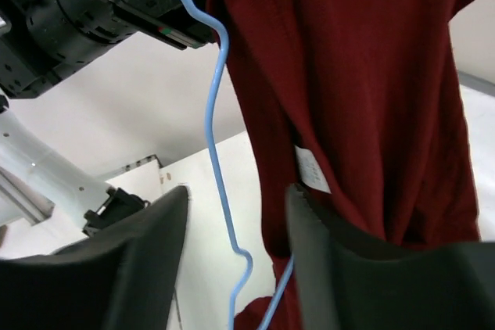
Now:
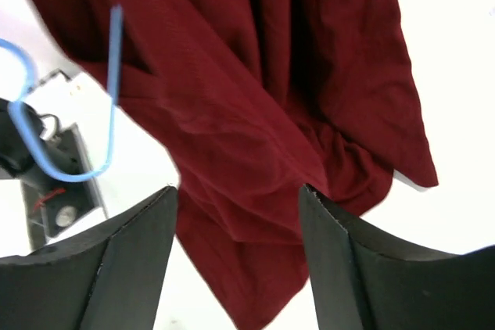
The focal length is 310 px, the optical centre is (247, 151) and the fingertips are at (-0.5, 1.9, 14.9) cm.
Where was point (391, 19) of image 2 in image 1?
[470, 214]
